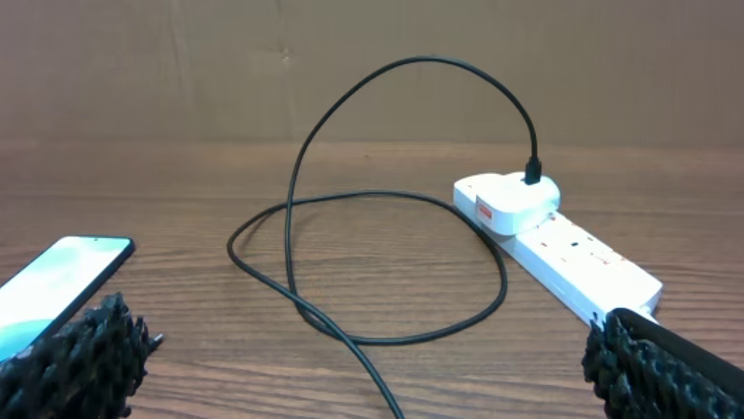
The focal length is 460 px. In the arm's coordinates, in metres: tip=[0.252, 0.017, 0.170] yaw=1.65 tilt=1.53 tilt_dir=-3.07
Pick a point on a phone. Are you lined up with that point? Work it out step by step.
Phone: at (34, 302)
Going straight down, the gripper lands: below the picture
Offset right in the picture ≈ -0.269 m
Offset up in the picture ≈ 0.197 m
Picture right, in the arm's axes = (cos(yaw), sin(yaw)) = (cos(1.65), sin(1.65)) = (-0.079, 0.997)
Picture up, in the arm's axes = (-sin(yaw), cos(yaw)) = (-0.997, -0.079)
Move = offset right · picture right + offset up · picture up = -0.269 · (-0.079, 0.997) + 0.197 · (-0.997, -0.079) = (-0.175, -0.284) m
Goal = tip + move = (0.252, 0.017) + (-0.175, -0.284) = (0.077, -0.267) m
Length of the move = √((-0.175)² + (-0.284)²) = 0.334 m
Lined up (within 0.02 m)? 0.334 ≥ 0.02, so no
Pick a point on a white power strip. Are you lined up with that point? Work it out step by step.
White power strip: at (596, 281)
Going straight down, the gripper lands: below the picture
Offset right in the picture ≈ 0.155 m
Offset up in the picture ≈ 0.190 m
Picture right, in the arm's axes = (cos(yaw), sin(yaw)) = (cos(1.65), sin(1.65)) = (-0.079, 0.997)
Picture up, in the arm's axes = (-sin(yaw), cos(yaw)) = (-0.997, -0.079)
Move = offset right · picture right + offset up · picture up = 0.155 · (-0.079, 0.997) + 0.190 · (-0.997, -0.079) = (-0.202, 0.140) m
Goal = tip + move = (0.252, 0.017) + (-0.202, 0.140) = (0.050, 0.157) m
Length of the move = √((-0.202)² + 0.140²) = 0.246 m
Lined up (within 0.02 m)? 0.246 ≥ 0.02, so no
